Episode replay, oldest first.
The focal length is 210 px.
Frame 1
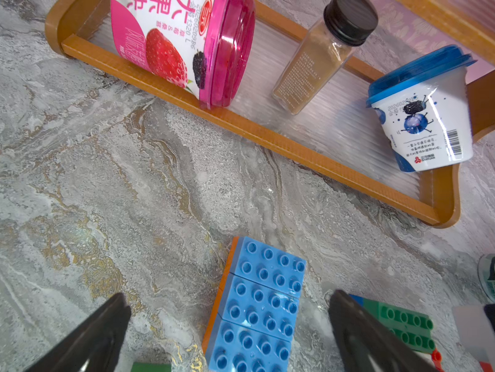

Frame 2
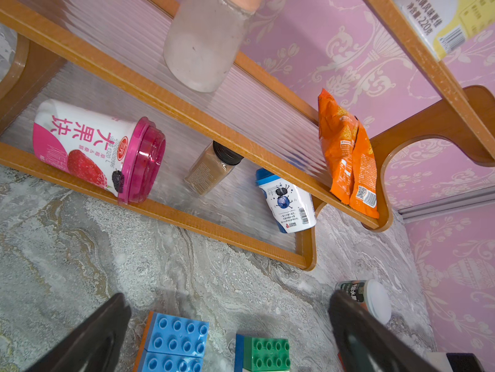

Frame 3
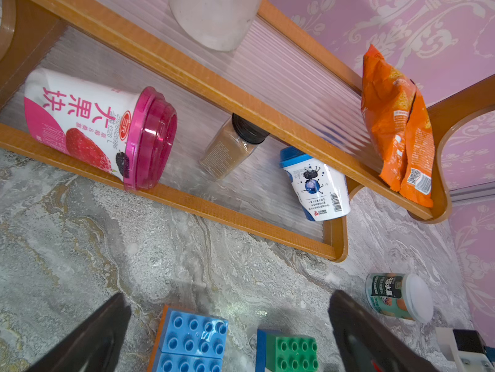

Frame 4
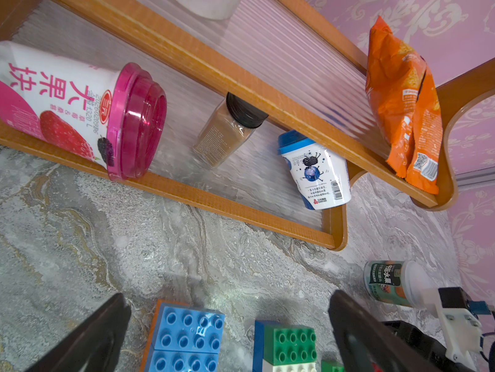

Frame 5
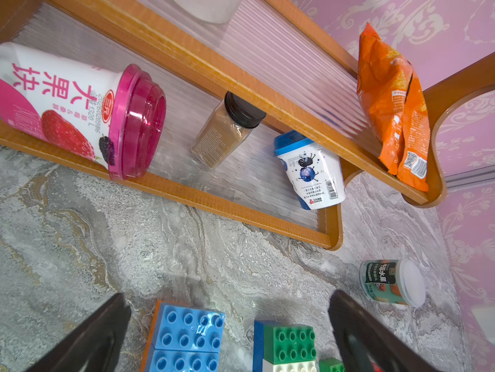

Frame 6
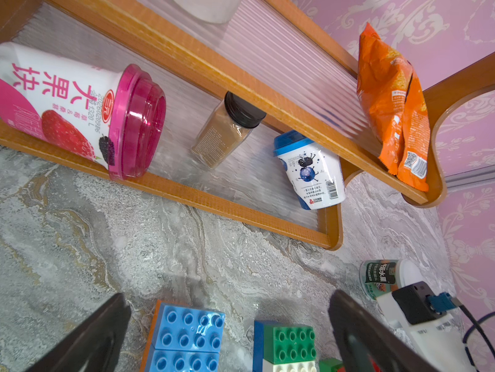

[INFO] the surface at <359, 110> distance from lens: 0.254m.
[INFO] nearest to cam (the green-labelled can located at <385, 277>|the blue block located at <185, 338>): The blue block.
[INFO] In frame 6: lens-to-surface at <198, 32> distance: 0.145m.
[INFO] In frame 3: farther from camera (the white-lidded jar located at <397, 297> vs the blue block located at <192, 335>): The white-lidded jar.
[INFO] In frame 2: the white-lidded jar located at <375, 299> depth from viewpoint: 0.404m.
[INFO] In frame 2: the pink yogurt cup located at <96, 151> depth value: 0.195m.
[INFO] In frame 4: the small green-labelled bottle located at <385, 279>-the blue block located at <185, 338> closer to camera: The blue block.
